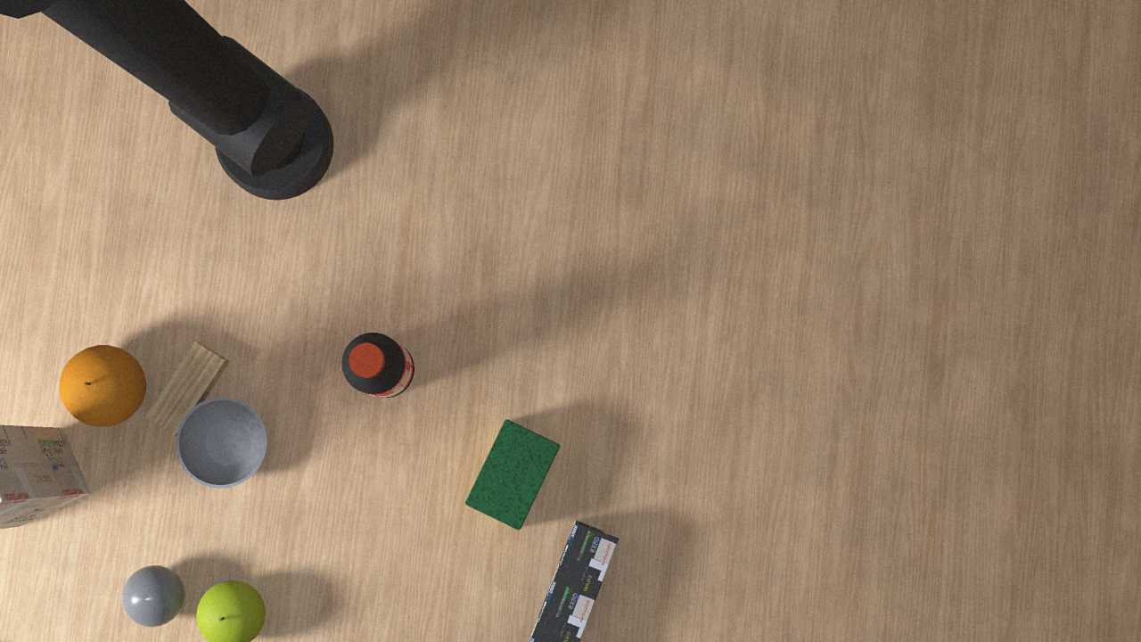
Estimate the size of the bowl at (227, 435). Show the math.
Physical size ≈ 8.5 cm
Endpoints: (188, 475), (253, 410)
Size in pixels = √((253 - 188)² + (475 - 410)²) = 92 px
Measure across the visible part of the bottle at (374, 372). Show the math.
Physical size ≈ 5.3 cm
Endpoints: (364, 392), (391, 339)
Size in pixels = √((391 - 364)² + (392 - 339)²) = 59 px
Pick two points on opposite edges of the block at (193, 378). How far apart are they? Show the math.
Physical size ≈ 8.6 cm
Endpoints: (162, 426), (212, 351)
Size in pixels = √((212 - 162)² + (426 - 351)²) = 90 px
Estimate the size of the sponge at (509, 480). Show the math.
Physical size ≈ 8.8 cm
Endpoints: (492, 516), (533, 431)
Size in pixels = √((533 - 492)² + (516 - 431)²) = 94 px
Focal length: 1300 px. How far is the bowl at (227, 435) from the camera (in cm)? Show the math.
Distance from the camera = focal length · physical size / size in pixels = 1300 · 8.5 / 92 = 120.1 cm
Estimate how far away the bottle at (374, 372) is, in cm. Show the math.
Distance from the camera = focal length · physical size / size in pixels = 1300 · 5.3 / 59 = 116.8 cm
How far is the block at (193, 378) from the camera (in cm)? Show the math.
Distance from the camera = focal length · physical size / size in pixels = 1300 · 8.6 / 90 = 124.2 cm
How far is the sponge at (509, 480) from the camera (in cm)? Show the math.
Distance from the camera = focal length · physical size / size in pixels = 1300 · 8.8 / 94 = 121.7 cm
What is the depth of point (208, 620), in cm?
119.1
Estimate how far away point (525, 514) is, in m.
1.217
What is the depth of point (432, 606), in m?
1.248
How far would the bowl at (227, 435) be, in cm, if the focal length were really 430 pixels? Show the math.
Distance from the camera = focal length · physical size / size in pixels = 430 · 8.5 / 92 = 39.7 cm
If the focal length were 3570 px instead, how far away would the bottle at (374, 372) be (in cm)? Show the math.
Distance from the camera = focal length · physical size / size in pixels = 3570 · 5.3 / 59 = 320.7 cm
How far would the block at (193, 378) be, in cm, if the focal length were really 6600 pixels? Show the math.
Distance from the camera = focal length · physical size / size in pixels = 6600 · 8.6 / 90 = 630.7 cm
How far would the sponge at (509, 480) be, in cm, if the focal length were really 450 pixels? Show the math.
Distance from the camera = focal length · physical size / size in pixels = 450 · 8.8 / 94 = 42.1 cm
